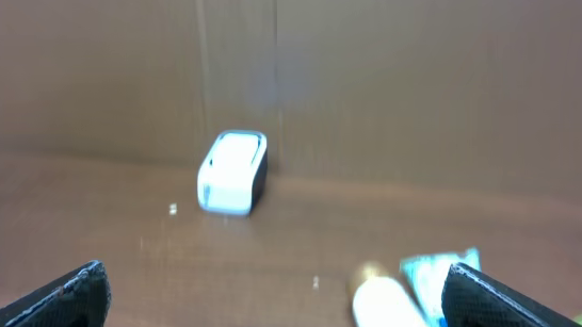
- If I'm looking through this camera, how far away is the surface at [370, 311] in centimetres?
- 30.3 cm
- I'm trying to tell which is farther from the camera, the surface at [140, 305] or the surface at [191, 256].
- the surface at [191, 256]
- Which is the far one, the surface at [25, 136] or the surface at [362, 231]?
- the surface at [25, 136]
